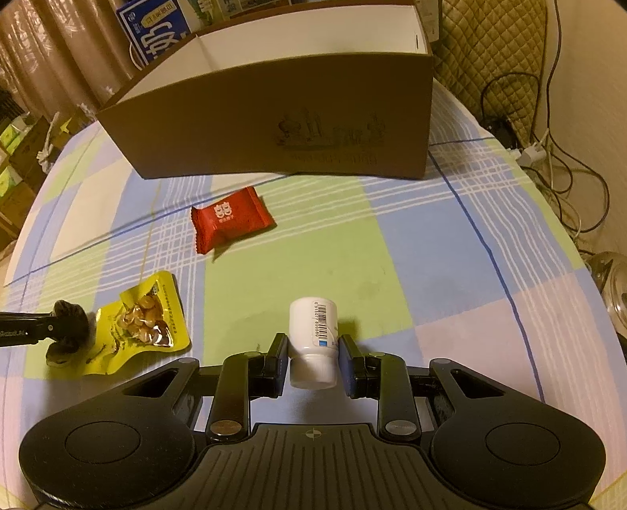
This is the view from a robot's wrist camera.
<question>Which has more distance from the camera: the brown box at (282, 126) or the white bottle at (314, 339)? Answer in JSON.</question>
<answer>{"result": "brown box"}</answer>
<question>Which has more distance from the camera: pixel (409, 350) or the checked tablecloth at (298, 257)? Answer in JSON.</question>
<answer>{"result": "checked tablecloth at (298, 257)"}</answer>
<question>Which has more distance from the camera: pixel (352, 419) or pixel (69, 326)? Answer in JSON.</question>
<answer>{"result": "pixel (69, 326)"}</answer>
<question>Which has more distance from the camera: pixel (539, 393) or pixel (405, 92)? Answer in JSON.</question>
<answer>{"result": "pixel (405, 92)"}</answer>
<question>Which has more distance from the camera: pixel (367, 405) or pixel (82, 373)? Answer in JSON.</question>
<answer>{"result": "pixel (82, 373)"}</answer>
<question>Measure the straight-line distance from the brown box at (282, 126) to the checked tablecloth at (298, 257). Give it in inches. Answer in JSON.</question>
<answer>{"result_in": 4.4}</answer>
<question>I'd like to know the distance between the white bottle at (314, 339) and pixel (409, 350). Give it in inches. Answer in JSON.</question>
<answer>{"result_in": 3.1}</answer>
